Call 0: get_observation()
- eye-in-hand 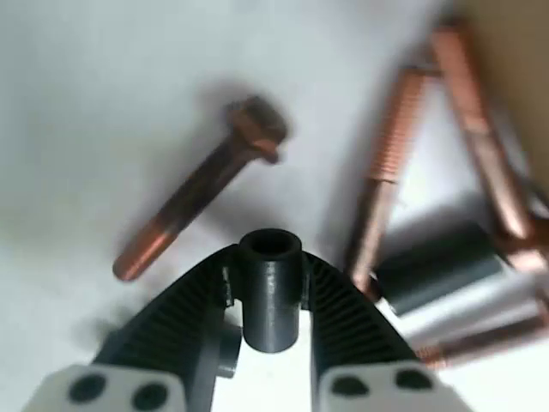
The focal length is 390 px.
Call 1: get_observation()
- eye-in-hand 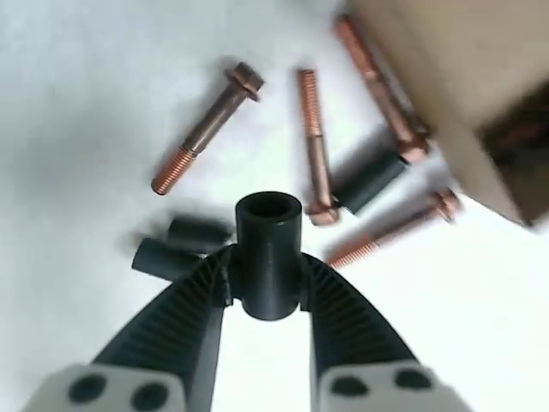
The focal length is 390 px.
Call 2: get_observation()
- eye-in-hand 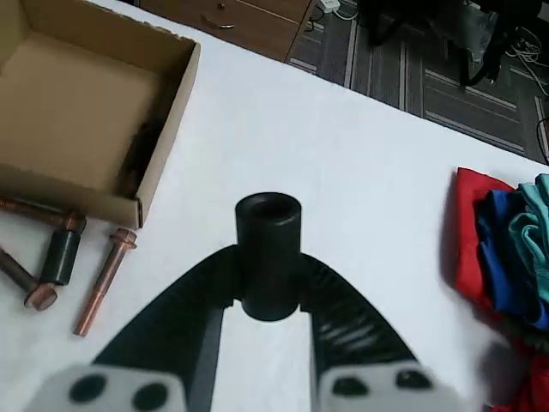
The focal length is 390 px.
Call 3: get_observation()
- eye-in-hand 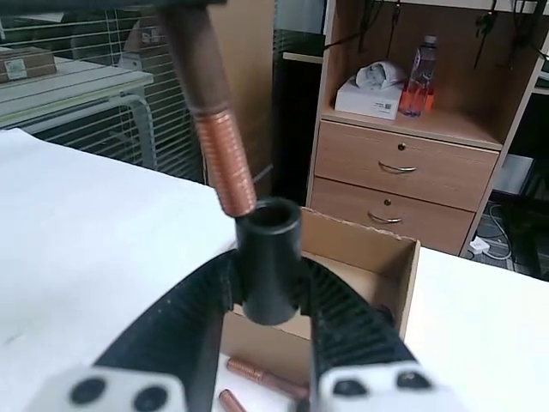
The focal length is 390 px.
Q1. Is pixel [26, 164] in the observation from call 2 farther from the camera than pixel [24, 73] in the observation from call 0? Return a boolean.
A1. true

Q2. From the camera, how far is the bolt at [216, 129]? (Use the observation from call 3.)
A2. 100 millimeters

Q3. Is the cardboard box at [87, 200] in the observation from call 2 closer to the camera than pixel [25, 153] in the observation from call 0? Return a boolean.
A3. false

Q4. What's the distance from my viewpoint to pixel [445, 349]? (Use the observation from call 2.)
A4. 328 millimeters

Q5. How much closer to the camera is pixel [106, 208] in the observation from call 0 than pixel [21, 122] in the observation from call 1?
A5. 62 millimeters

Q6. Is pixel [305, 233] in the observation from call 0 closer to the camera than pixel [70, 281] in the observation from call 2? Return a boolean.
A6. true

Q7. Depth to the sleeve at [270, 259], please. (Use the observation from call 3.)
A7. 123 millimeters

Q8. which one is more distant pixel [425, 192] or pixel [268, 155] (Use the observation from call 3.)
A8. pixel [268, 155]

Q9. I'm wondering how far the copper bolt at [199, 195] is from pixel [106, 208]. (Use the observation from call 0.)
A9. 35 millimeters

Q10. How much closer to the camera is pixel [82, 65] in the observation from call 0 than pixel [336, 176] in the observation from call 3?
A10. 1147 millimeters

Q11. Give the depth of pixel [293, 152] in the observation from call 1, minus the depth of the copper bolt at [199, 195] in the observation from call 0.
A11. 86 millimeters

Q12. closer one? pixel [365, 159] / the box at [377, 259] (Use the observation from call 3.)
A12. the box at [377, 259]

